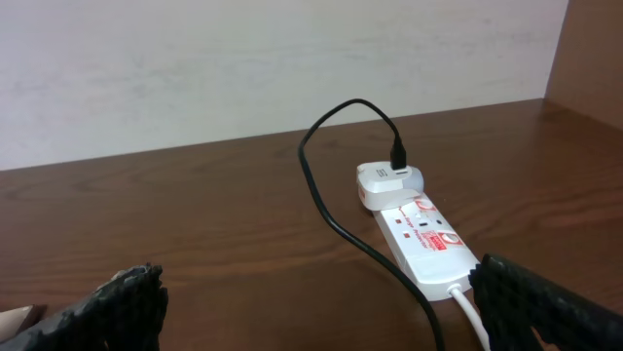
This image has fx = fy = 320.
The gap between the jaw tips and the white adapter at (388, 182) is about 26.0 cm.
